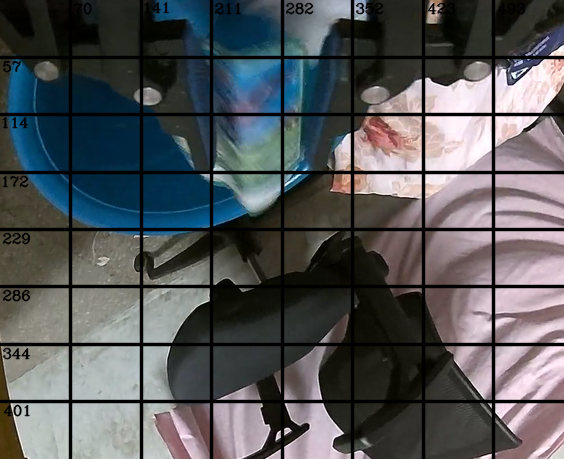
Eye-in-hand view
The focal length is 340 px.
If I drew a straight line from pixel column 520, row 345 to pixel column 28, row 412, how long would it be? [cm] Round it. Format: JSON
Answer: {"estimate_cm": 200}
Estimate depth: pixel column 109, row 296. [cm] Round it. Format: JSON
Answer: {"estimate_cm": 110}
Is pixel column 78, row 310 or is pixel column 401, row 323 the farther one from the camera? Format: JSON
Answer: {"estimate": "pixel column 78, row 310"}
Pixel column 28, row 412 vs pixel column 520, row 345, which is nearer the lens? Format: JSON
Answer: {"estimate": "pixel column 520, row 345"}
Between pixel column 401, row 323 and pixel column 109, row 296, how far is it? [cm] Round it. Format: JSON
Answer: {"estimate_cm": 102}
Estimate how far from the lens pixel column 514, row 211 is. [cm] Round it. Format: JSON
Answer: {"estimate_cm": 99}
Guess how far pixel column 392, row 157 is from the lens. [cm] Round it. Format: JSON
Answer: {"estimate_cm": 33}
